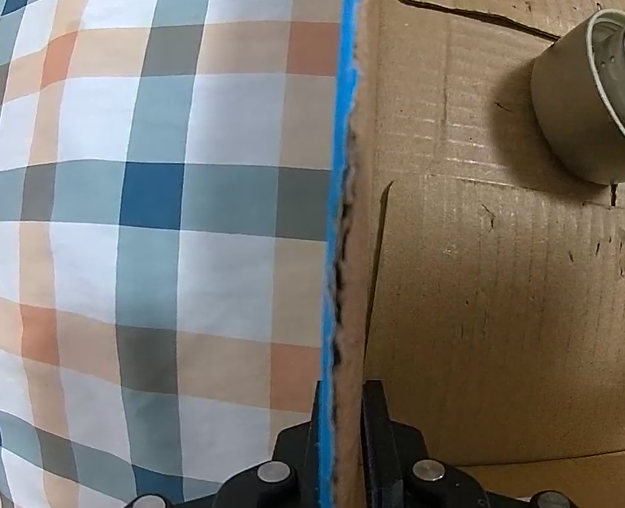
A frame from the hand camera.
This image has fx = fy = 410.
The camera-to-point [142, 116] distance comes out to 17 cm.
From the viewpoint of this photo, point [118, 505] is 18 cm away.
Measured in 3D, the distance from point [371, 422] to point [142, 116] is 16 cm.
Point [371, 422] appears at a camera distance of 9 cm.
